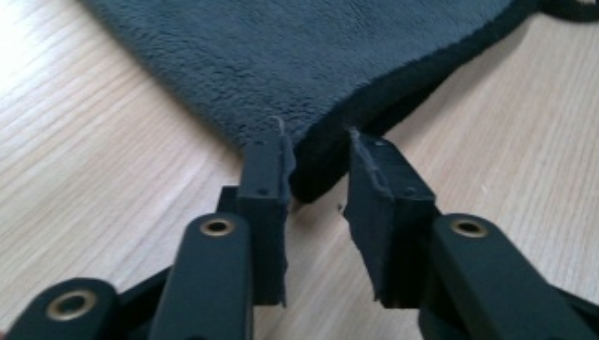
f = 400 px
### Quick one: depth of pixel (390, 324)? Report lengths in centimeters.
11 centimeters

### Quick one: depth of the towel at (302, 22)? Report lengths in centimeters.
16 centimeters

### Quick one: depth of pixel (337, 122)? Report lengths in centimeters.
12 centimeters

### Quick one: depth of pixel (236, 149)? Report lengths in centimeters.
13 centimeters

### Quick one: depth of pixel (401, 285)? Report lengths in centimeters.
8 centimeters

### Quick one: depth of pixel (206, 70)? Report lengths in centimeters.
14 centimeters

